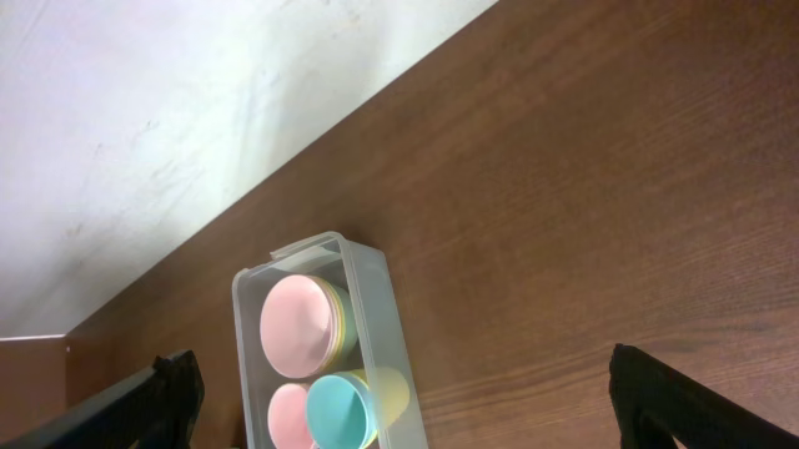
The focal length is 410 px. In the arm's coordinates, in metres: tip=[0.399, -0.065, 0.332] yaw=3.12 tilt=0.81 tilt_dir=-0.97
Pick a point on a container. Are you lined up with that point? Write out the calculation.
Container: pixel (326, 256)
Where the gripper would land if lowered straight down: (587, 323)
Error right in the image: about -0.280 m
Error up in the image: about 0.075 m
Image right, in the arm's axes = (cos(yaw), sin(yaw)) = (cos(3.12), sin(3.12)) = (-1.000, 0.022)
Image up, in the arm's axes = (-sin(yaw), cos(yaw)) = (-0.022, -1.000)
Move = error right * image right + error up * image up = -0.280 * (-1.000, 0.022) + 0.075 * (-0.022, -1.000) = (0.278, -0.081) m
Target = tip + move = (0.399, -0.065) + (0.278, -0.081) = (0.677, -0.146) m
Distance to move = sqrt(0.278^2 + (-0.081)^2) = 0.290 m
Lined up (within 0.02 m)? 0.290 >= 0.02, so no
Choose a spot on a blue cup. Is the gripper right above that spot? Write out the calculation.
Blue cup: pixel (340, 405)
Where the gripper would land if lowered straight down: (587, 323)
Error right in the image: about -0.217 m
Error up in the image: about -0.082 m
Image right, in the arm's axes = (cos(yaw), sin(yaw)) = (cos(3.12), sin(3.12)) = (-1.000, 0.022)
Image up, in the arm's axes = (-sin(yaw), cos(yaw)) = (-0.022, -1.000)
Move = error right * image right + error up * image up = -0.217 * (-1.000, 0.022) + (-0.082) * (-0.022, -1.000) = (0.219, 0.077) m
Target = tip + move = (0.399, -0.065) + (0.219, 0.077) = (0.618, 0.012) m
Distance to move = sqrt(0.219^2 + 0.077^2) = 0.232 m
Lined up (within 0.02 m)? 0.232 >= 0.02, so no
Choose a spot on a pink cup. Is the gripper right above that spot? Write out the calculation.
Pink cup: pixel (284, 412)
Where the gripper would land if lowered straight down: (587, 323)
Error right in the image: about -0.309 m
Error up in the image: about -0.103 m
Image right, in the arm's axes = (cos(yaw), sin(yaw)) = (cos(3.12), sin(3.12)) = (-1.000, 0.022)
Image up, in the arm's axes = (-sin(yaw), cos(yaw)) = (-0.022, -1.000)
Move = error right * image right + error up * image up = -0.309 * (-1.000, 0.022) + (-0.103) * (-0.022, -1.000) = (0.311, 0.096) m
Target = tip + move = (0.399, -0.065) + (0.311, 0.096) = (0.710, 0.031) m
Distance to move = sqrt(0.311^2 + 0.096^2) = 0.325 m
Lined up (within 0.02 m)? 0.325 >= 0.02, so no
